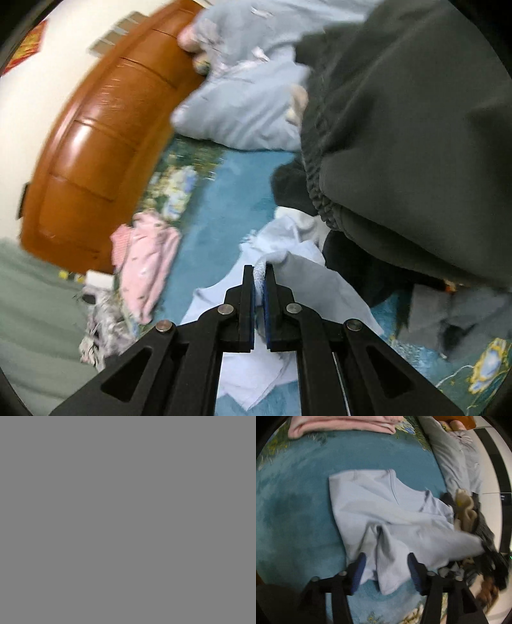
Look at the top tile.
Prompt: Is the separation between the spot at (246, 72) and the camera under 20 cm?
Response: no

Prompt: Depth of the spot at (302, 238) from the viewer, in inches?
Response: Seen from the camera, the spot at (302, 238) lies at a depth of 10 in.

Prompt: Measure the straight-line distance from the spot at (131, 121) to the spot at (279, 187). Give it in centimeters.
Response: Measured in 3D, the distance from the spot at (131, 121) to the spot at (279, 187) is 84 cm.

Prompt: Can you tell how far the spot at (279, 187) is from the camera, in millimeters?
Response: The z-distance from the camera to the spot at (279, 187) is 305 mm.

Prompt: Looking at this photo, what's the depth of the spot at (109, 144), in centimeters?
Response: The spot at (109, 144) has a depth from the camera of 66 cm.

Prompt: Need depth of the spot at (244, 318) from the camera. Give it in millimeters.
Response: The spot at (244, 318) sits 77 mm from the camera.

